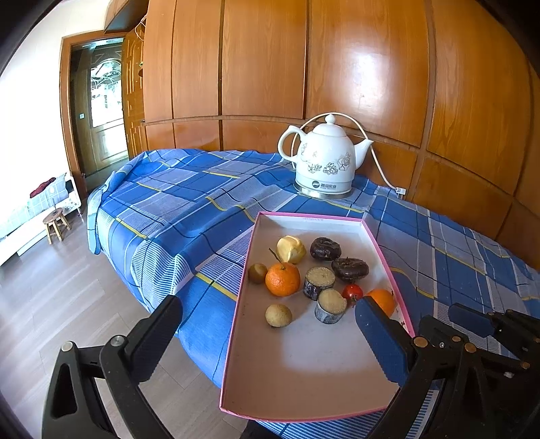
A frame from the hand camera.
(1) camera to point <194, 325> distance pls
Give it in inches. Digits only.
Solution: 8.7
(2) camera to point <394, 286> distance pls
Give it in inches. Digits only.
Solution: 8.7
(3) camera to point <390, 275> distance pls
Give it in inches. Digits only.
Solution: 9.2
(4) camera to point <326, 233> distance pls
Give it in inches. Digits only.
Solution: 13.8
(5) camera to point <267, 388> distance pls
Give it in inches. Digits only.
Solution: 6.0
